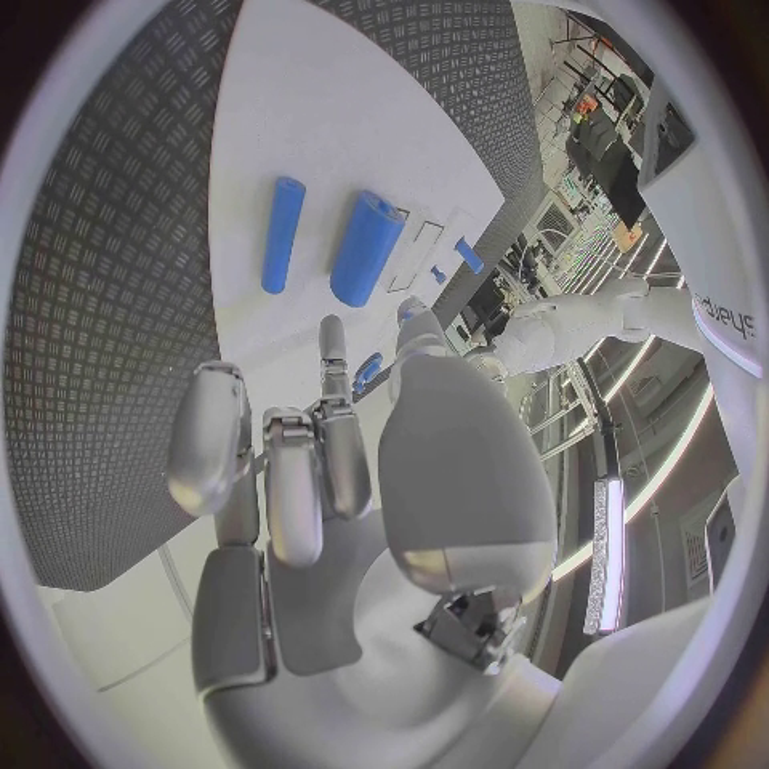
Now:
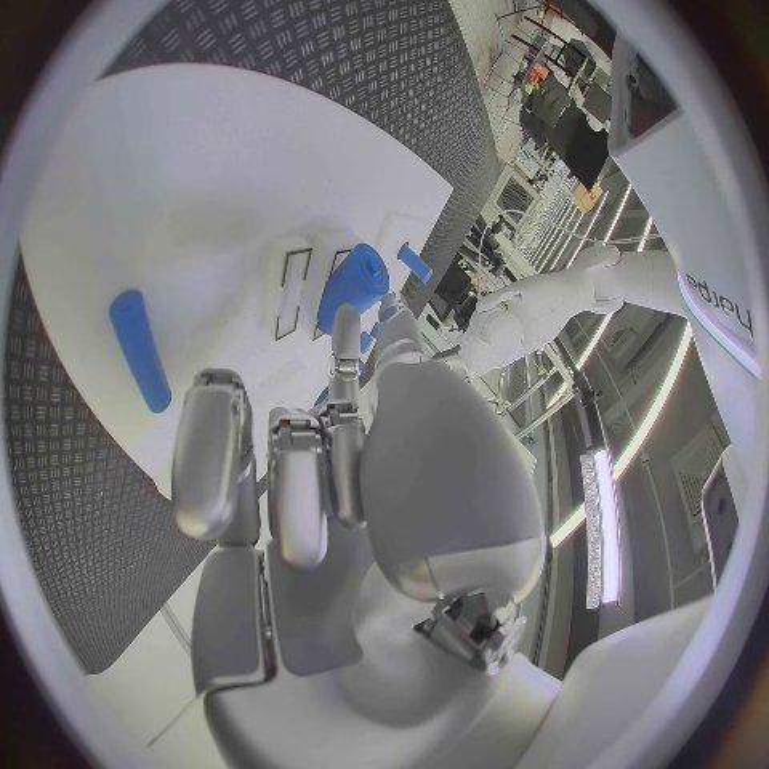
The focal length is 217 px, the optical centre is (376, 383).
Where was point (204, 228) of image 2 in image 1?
[343, 157]
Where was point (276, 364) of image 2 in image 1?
[346, 306]
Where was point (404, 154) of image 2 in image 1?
[474, 158]
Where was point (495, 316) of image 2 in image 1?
[531, 322]
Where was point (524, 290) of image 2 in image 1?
[559, 304]
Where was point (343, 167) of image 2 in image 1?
[434, 154]
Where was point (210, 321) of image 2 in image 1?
[320, 235]
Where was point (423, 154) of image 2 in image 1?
[487, 162]
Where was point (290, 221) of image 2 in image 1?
[394, 182]
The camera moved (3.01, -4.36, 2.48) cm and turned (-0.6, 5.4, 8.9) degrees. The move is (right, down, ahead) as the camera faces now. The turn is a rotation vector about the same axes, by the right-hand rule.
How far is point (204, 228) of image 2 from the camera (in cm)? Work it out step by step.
Match in image 1: (343, 157)
Lens distortion: too large to triangulate
Depth by eye ≈ 6.5 cm
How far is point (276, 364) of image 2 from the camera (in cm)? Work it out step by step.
Match in image 1: (346, 306)
Lens distortion: too large to triangulate
Depth by eye ≈ 18.1 cm
